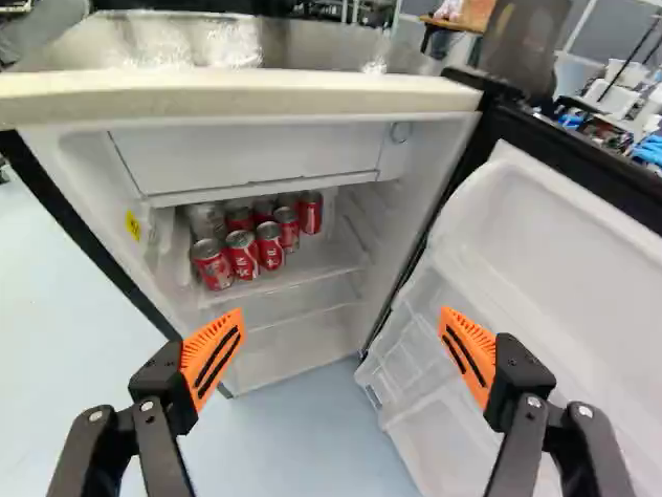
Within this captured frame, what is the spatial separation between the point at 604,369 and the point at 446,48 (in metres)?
3.489

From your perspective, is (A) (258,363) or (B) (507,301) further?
(A) (258,363)

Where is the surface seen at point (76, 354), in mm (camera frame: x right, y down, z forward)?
(-793, 333, 782)

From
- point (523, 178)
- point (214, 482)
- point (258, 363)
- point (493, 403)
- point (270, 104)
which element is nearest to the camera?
point (493, 403)

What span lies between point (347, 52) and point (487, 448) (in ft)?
1.931

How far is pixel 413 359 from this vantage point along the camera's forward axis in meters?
0.461

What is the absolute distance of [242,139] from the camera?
1.012 ft

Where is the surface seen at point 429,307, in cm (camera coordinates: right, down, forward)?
(16.0, 9.6, 39.2)

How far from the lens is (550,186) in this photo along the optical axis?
0.770 feet

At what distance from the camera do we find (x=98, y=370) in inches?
29.76

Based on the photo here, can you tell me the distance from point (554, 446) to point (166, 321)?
45.2 centimetres

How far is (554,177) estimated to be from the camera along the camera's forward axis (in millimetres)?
233

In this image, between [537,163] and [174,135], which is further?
[174,135]

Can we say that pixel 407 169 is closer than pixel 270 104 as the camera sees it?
No

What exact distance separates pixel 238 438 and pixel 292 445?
0.148 meters

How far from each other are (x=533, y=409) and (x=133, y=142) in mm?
379

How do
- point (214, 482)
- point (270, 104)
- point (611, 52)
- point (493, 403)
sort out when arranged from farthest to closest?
point (611, 52), point (214, 482), point (270, 104), point (493, 403)

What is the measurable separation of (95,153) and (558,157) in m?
0.437

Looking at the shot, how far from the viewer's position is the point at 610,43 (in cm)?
215.9

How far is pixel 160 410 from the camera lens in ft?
0.331

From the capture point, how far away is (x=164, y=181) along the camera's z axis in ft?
1.042

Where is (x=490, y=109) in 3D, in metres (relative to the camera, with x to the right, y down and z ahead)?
(0.182, -0.158, 0.281)

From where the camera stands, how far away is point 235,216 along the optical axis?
21.42 inches
